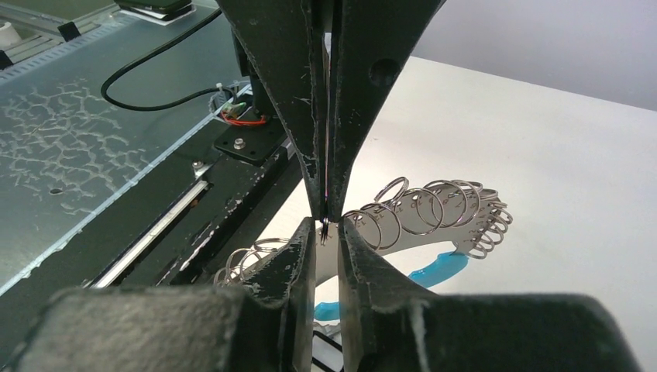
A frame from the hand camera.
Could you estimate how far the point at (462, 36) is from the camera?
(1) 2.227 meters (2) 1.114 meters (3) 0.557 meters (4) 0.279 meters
(3)
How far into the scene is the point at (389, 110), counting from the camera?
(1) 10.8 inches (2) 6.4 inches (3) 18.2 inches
(3)
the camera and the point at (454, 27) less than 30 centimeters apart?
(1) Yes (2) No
(2)
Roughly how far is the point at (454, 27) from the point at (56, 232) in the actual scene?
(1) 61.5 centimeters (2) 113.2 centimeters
(1)
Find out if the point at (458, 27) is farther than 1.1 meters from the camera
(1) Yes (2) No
(2)
